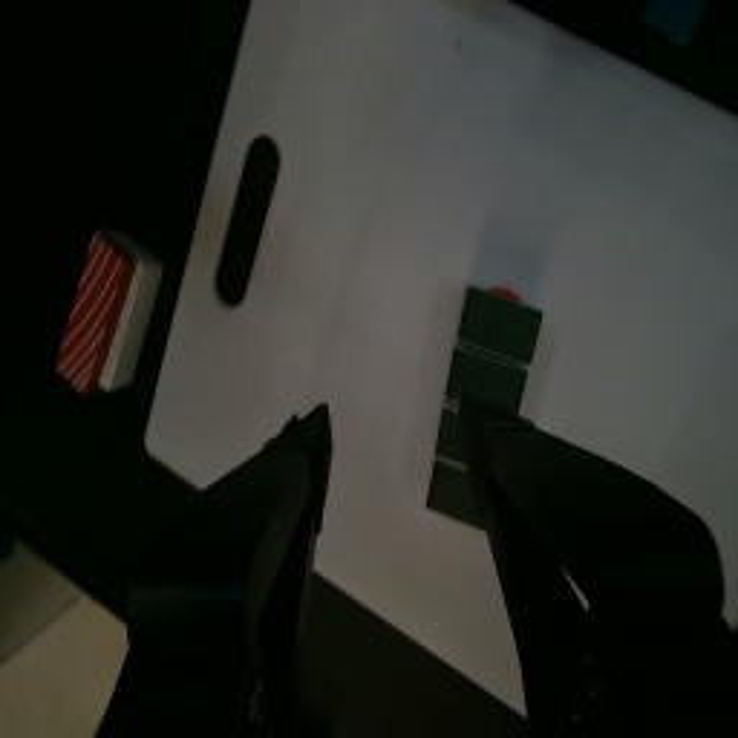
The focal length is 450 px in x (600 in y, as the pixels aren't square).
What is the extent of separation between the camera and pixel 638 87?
254 mm

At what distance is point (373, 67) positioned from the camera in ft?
0.920

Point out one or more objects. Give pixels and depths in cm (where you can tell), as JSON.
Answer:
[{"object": "small red-and-white striped toy", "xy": [110, 312], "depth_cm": 31.1}, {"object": "roll", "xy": [488, 390]}]

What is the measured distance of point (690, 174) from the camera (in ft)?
0.834

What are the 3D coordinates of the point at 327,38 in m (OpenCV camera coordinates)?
(-0.028, -0.157, 0.284)

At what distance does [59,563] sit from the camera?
1.207 ft

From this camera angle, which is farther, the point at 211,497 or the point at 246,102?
the point at 246,102

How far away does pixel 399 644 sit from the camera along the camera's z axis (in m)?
0.318

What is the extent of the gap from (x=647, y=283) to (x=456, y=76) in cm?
14.7

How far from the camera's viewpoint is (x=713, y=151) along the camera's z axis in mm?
251

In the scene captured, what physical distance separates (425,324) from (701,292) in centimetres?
16.2

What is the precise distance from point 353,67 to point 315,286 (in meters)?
0.106

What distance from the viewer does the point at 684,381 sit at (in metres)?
0.267

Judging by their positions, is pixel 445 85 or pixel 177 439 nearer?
pixel 445 85

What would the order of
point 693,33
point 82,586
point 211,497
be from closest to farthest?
point 211,497 < point 693,33 < point 82,586

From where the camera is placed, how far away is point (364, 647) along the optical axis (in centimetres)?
32.4

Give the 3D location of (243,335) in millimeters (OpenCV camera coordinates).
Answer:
(-90, -18, 316)

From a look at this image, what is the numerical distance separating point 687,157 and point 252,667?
0.297m
